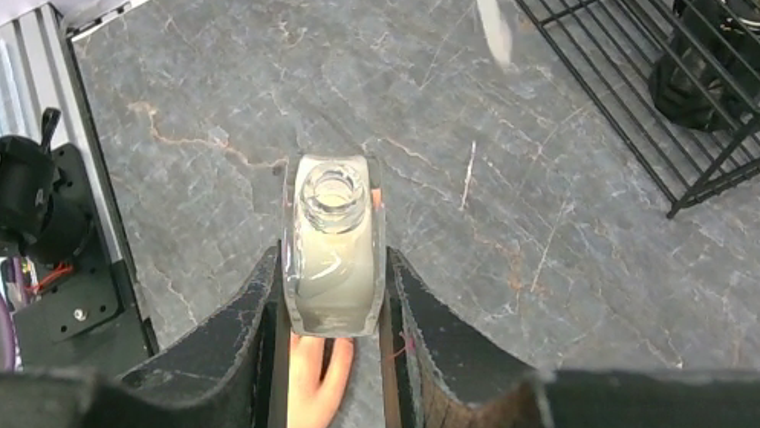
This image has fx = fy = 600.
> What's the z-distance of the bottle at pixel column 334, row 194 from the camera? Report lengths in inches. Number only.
5.0
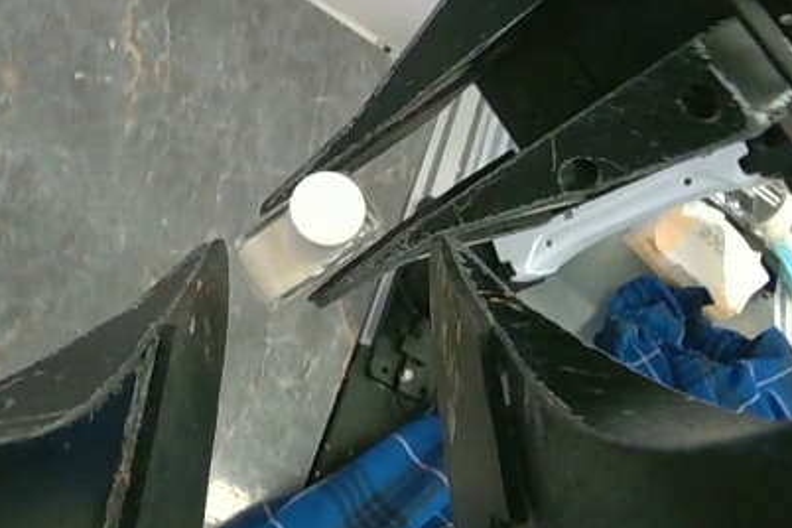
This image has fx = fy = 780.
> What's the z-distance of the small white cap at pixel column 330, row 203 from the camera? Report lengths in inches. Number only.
6.2
